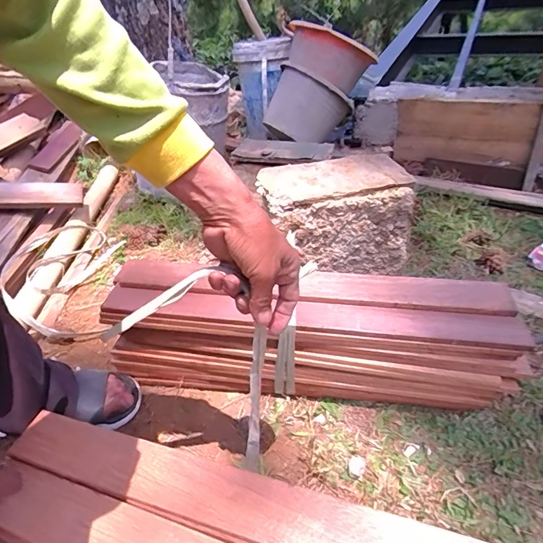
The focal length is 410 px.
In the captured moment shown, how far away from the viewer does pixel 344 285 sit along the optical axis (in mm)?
640

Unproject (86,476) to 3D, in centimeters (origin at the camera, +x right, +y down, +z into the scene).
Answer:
(-22.2, 24.6, 48.1)

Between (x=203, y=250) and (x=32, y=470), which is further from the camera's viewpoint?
(x=203, y=250)

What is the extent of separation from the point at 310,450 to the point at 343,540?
0.702ft

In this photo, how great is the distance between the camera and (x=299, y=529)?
417 millimetres

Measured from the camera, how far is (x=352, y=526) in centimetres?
41.6

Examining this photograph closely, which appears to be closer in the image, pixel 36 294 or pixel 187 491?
pixel 187 491

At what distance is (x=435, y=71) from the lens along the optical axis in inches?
92.31

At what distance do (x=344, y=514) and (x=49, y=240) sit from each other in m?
0.950

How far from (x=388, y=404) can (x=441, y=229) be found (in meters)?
0.554

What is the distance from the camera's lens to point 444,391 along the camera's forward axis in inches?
24.18

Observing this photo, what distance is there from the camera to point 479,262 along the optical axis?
0.951 m

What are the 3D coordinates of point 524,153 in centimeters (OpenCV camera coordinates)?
(77.6, -36.5, 126.9)

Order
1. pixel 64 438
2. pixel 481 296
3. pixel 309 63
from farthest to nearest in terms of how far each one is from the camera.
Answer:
pixel 309 63 → pixel 481 296 → pixel 64 438

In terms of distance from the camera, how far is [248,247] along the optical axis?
34.6cm

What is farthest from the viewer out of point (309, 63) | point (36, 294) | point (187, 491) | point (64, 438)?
point (309, 63)

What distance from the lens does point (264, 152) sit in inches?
40.76

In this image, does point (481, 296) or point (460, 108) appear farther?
point (460, 108)

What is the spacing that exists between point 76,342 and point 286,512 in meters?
0.560

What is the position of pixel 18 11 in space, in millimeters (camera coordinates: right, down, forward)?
(-158, -163, 247)

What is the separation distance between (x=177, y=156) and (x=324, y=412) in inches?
20.01

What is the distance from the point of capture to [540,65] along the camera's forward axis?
222.1 centimetres

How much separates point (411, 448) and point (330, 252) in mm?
355
